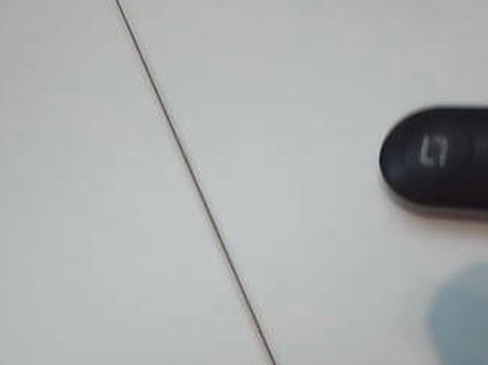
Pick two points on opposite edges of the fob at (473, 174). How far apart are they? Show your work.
Physical size ≈ 3.3 cm
Edge pixels: (473, 212), (475, 107)
Size in pixels = √((475 - 473)² + (212 - 107)²) = 105 px
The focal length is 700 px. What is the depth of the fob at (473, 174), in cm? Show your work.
Distance = focal length · physical size / size in pixels = 700 · 3.3 / 105 = 22.0 cm
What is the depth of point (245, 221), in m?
0.242
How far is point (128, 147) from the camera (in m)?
0.273
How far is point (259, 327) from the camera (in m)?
0.226
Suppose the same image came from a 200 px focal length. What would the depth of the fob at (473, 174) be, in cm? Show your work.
Distance = focal length · physical size / size in pixels = 200 · 3.3 / 105 = 6.3 cm
